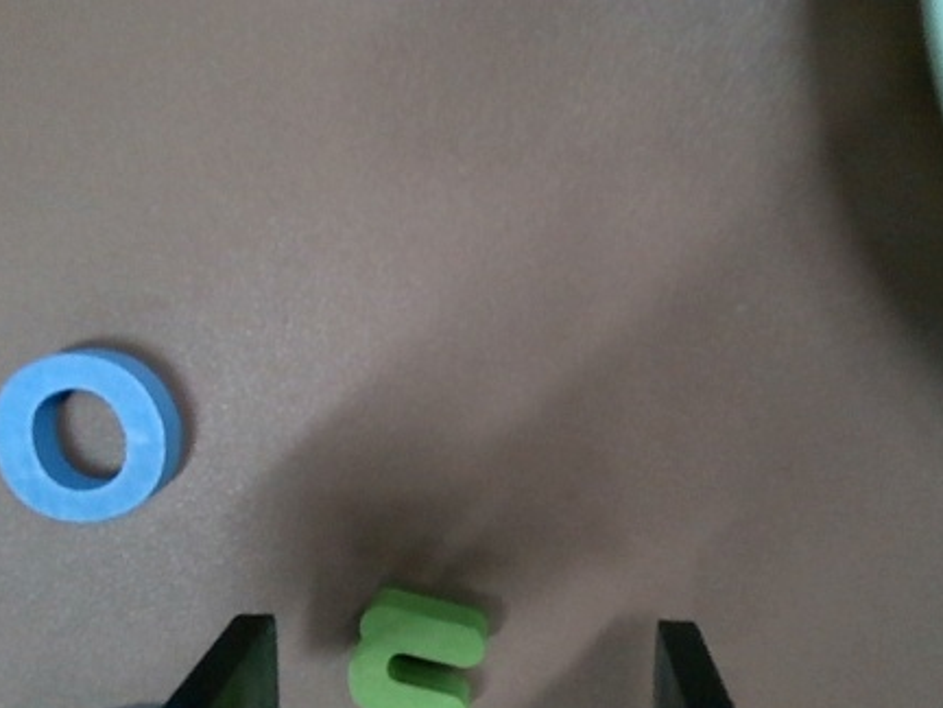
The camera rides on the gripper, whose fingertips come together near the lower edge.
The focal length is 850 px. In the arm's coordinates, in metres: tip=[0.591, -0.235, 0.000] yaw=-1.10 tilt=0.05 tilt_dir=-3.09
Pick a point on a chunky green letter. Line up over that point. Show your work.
Chunky green letter: pixel (418, 654)
Spot straight below the gripper: (464, 676)
Offset right in the picture ≈ -0.008 m
Offset up in the picture ≈ 0.006 m
Picture right, in the arm's axes = (cos(yaw), sin(yaw)) = (cos(-1.10), sin(-1.10)) = (0.454, -0.891)
Picture up, in the arm's axes = (-sin(yaw), cos(yaw)) = (0.891, 0.454)
Move = offset right × picture right + offset up × picture up = -0.008 × (0.454, -0.891) + 0.006 × (0.891, 0.454) = (0.002, 0.010) m
Goal = tip + move = (0.591, -0.235) + (0.002, 0.010) = (0.593, -0.225) m
Distance to move = √(0.002² + 0.010²) = 0.010 m
Lined up to begin with (within 0.02 m)? 0.010 < 0.02, so yes
